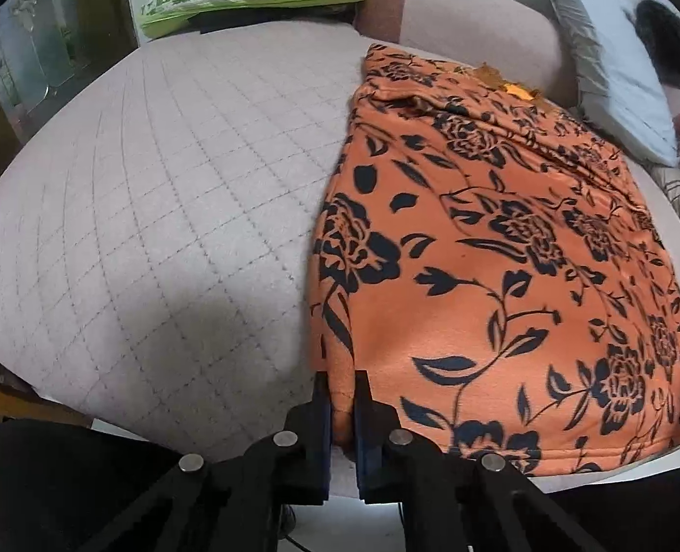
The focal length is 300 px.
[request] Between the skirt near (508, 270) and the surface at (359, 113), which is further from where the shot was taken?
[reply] the surface at (359, 113)
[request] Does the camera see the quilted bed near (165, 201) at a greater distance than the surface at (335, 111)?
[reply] no
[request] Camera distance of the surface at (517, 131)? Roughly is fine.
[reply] 26 centimetres
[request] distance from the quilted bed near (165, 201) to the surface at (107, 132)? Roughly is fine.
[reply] 18 centimetres
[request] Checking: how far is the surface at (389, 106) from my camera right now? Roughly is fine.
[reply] 27 centimetres
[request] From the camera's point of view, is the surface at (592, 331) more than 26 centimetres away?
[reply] no
